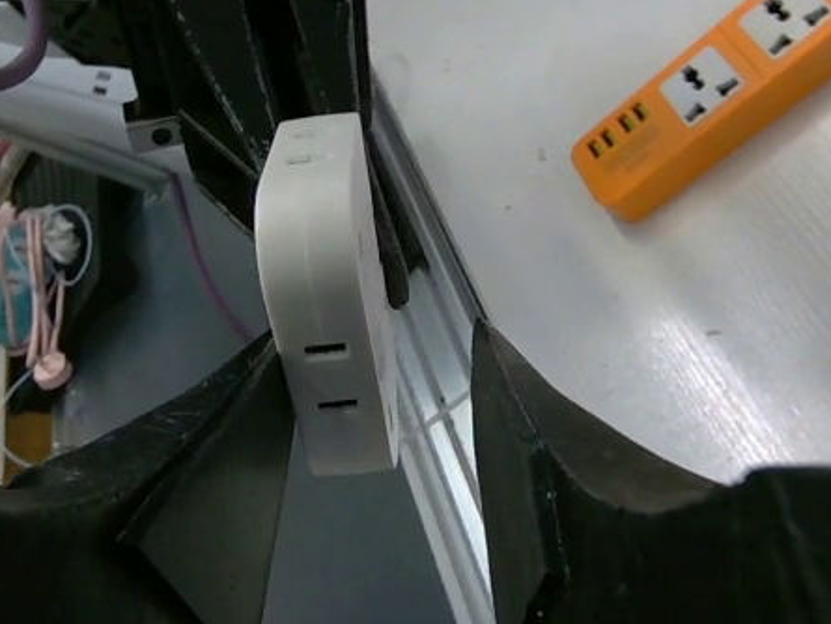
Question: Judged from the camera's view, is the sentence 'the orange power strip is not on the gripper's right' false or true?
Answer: false

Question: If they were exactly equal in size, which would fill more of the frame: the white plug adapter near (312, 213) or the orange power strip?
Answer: the white plug adapter

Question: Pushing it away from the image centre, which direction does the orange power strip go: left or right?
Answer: right

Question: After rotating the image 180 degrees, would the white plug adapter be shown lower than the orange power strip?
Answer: no

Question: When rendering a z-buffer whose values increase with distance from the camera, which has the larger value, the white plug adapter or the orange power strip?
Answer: the orange power strip

